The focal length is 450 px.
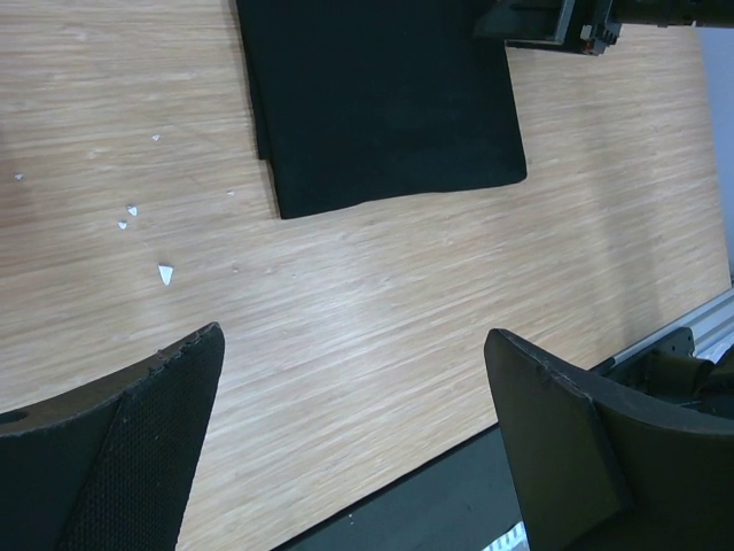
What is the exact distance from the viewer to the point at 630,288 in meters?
0.556

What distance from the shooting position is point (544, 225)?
481 mm

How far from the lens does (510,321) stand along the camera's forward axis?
45.8cm

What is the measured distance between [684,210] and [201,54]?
63.5 centimetres

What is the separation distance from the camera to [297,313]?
34.9 centimetres

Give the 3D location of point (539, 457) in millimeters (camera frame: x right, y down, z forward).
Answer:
(41, 42, 106)

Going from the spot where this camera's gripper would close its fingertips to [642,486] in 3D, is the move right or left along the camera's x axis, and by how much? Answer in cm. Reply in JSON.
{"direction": "right", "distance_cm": 4.5}

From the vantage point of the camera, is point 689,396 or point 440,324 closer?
point 440,324

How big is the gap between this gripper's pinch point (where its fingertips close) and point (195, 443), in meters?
0.058

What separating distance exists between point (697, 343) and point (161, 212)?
2.311 feet

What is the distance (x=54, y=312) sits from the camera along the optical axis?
27.4 cm

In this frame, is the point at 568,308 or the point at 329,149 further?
the point at 568,308

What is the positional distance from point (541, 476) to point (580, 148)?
492 mm

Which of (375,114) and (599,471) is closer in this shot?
(599,471)

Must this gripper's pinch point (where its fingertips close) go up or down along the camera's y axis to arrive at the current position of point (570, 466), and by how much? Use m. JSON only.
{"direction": "down", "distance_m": 0.020}

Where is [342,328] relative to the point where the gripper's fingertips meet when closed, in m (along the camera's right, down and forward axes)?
(-0.018, 0.023, 0.218)

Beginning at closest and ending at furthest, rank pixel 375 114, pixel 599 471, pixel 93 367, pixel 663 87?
1. pixel 599 471
2. pixel 93 367
3. pixel 375 114
4. pixel 663 87

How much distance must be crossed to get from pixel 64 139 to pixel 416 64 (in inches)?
10.81

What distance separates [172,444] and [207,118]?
26.8cm

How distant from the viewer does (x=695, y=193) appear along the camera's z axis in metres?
0.631

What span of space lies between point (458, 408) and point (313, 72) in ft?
1.046

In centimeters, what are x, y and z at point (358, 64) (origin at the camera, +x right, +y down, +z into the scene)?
(-0.8, -17.3, 36.3)

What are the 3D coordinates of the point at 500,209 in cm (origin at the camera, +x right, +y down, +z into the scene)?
(13.3, -6.9, 45.0)

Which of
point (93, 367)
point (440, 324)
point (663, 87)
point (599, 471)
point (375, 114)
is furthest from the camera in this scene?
point (663, 87)

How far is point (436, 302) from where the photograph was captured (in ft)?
1.354

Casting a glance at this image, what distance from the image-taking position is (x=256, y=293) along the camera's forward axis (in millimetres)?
333

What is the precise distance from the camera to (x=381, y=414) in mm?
385
